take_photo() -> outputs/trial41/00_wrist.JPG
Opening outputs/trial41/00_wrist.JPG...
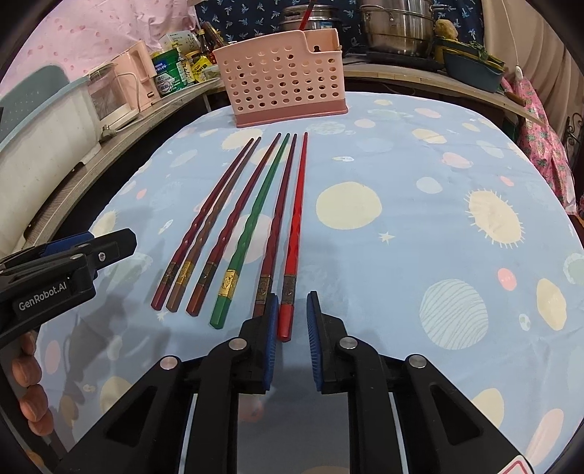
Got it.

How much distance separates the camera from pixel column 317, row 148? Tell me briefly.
Its depth is about 236 mm.
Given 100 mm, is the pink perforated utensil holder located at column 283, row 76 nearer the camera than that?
no
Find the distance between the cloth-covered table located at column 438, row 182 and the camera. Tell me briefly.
Around 173 mm.
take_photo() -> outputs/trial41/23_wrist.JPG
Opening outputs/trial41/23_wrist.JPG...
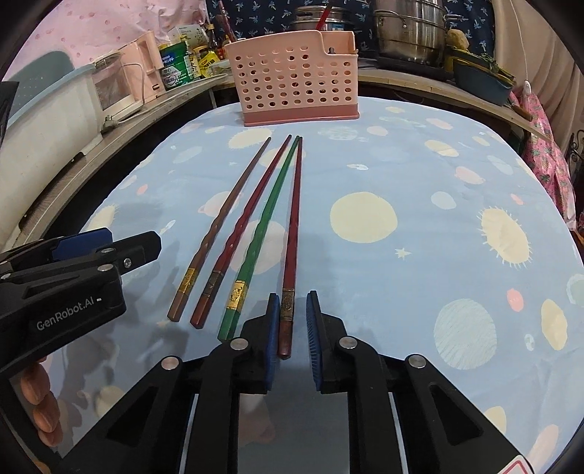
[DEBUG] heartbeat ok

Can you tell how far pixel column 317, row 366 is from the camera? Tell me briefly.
Roughly 74 mm.
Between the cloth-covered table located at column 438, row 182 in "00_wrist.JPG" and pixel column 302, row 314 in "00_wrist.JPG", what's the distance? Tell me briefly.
They're about 168 mm apart.
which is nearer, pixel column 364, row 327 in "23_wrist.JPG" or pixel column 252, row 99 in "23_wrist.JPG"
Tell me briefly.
Pixel column 364, row 327 in "23_wrist.JPG" is the nearer one.
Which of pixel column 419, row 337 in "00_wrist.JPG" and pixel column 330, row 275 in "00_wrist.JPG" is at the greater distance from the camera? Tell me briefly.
That's pixel column 330, row 275 in "00_wrist.JPG".
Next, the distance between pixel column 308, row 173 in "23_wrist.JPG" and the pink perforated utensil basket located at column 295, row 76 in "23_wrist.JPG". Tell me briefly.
approx 175 mm
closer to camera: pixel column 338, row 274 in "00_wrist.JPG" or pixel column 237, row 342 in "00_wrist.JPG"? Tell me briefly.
Pixel column 237, row 342 in "00_wrist.JPG" is nearer the lens.
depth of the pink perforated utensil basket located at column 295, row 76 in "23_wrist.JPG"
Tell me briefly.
It's about 254 mm away.
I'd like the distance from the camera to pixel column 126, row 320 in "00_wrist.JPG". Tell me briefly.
139 mm.
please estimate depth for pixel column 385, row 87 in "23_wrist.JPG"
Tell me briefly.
About 465 mm from the camera.
